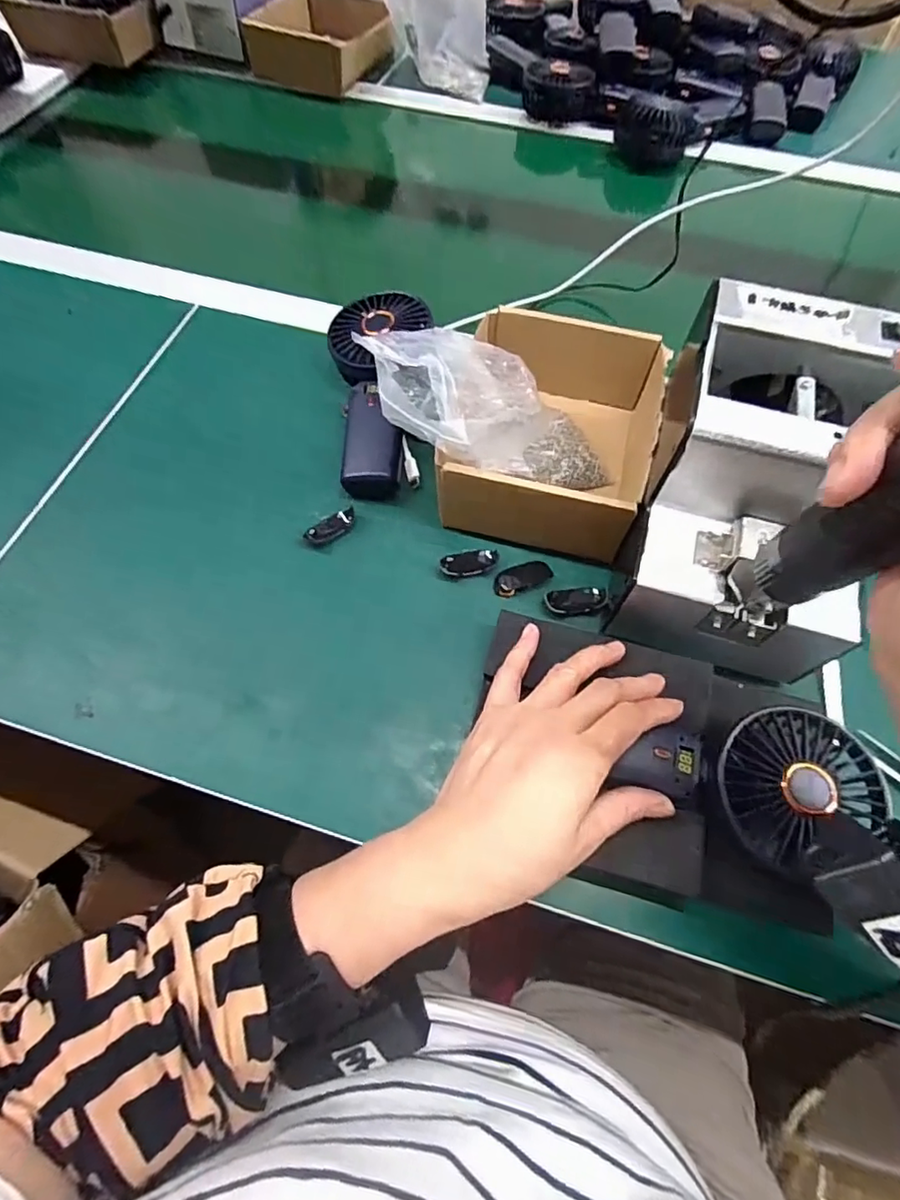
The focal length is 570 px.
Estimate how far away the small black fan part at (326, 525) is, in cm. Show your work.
Opposite edges: (304, 542), (354, 511)
Real size ≈ 4.4 cm
Apparent size = √((354 − 304)² + (542 − 511)²) = 59 px
Depth = focal length × real size ÷ apparent size = 570 × 4.4 ÷ 59 = 42.5 cm
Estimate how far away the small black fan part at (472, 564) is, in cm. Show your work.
Opposite edges: (439, 568), (498, 560)
Real size ≈ 4.3 cm
Apparent size = √((498 − 439)² + (568 − 560)²) = 60 px
Depth = focal length × real size ÷ apparent size = 570 × 4.3 ÷ 60 = 40.9 cm
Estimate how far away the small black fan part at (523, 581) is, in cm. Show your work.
Opposite edges: (493, 588), (550, 568)
Real size ≈ 4.3 cm
Apparent size = √((550 − 493)² + (588 − 568)²) = 60 px
Depth = focal length × real size ÷ apparent size = 570 × 4.3 ÷ 60 = 40.9 cm
